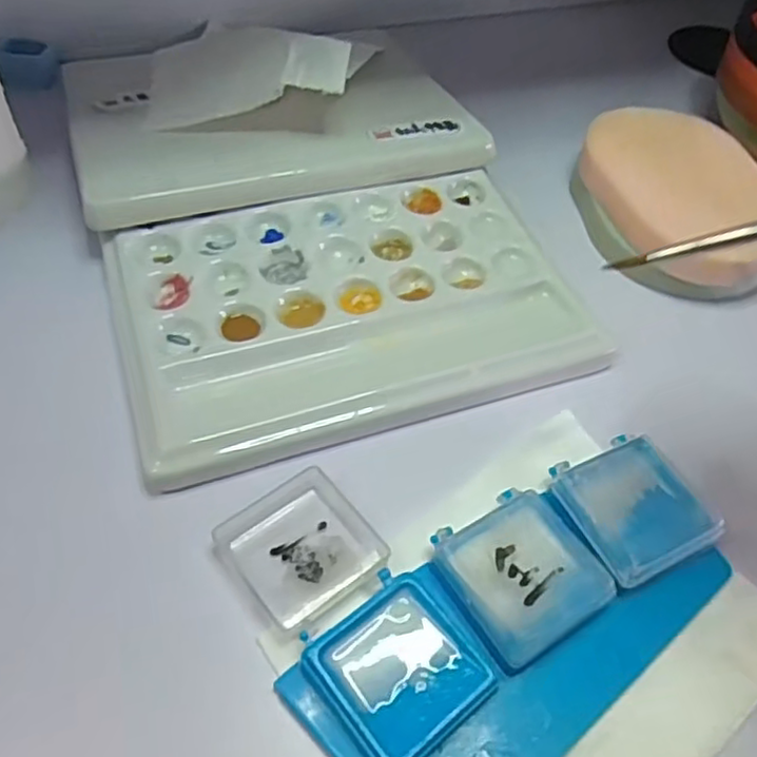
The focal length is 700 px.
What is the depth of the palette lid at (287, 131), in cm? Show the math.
Edges: (79, 189), (479, 120)
Physical size ≈ 19.7 cm
Size in the image = √((479 - 79)² + (189 - 120)²) = 406 px
Depth = focal length · physical size / size in the image = 700 · 19.7 / 406 = 34.0 cm
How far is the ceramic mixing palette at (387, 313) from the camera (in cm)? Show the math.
Edges: (134, 432), (593, 319)
Physical size ≈ 19.1 cm
Size in the image = √((593 - 134)² + (432 - 319)²) = 473 px
Depth = focal length · physical size / size in the image = 700 · 19.1 / 473 = 28.3 cm
